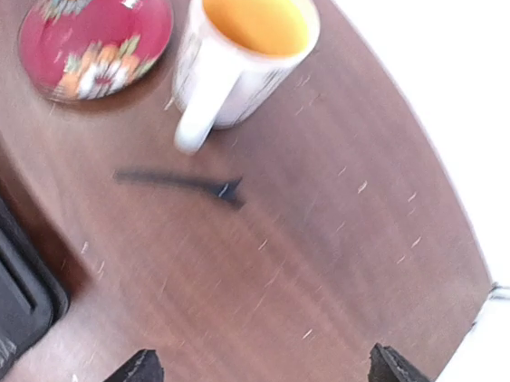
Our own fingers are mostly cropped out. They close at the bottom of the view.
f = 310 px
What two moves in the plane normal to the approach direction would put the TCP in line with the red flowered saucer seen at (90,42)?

The offset is 6.6 in to the left and 5.3 in up.

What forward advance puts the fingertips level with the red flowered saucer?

The red flowered saucer: 8.5 in.

